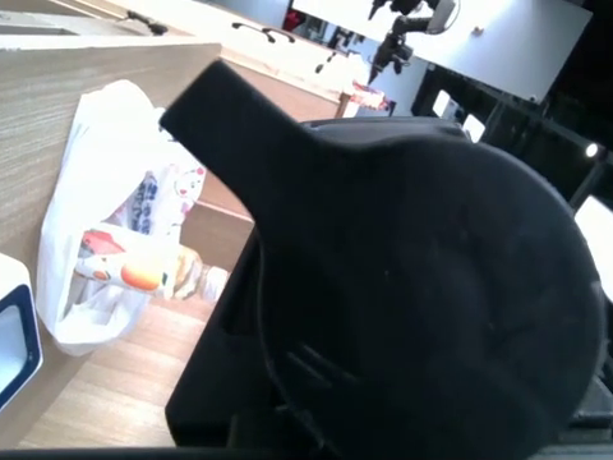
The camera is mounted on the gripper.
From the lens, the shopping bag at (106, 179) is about 40.2 cm away.
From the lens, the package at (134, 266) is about 45.7 cm away.
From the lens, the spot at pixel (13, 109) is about 32.5 cm away.
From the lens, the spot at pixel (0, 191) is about 34.5 cm away.
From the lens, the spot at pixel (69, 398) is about 59.2 cm away.
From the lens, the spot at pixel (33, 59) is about 32.7 cm away.
